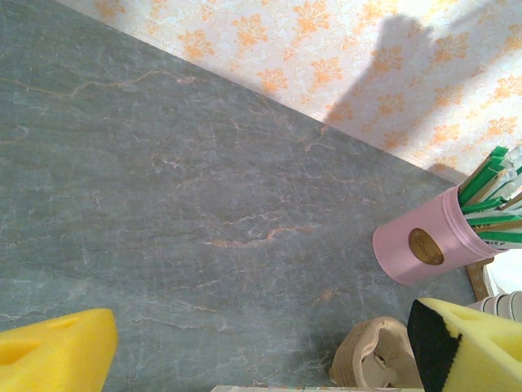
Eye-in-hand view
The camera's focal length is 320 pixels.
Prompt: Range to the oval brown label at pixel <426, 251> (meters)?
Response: That's 0.447 meters.

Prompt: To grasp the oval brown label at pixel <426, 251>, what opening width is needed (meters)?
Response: I'd say 0.035 meters.

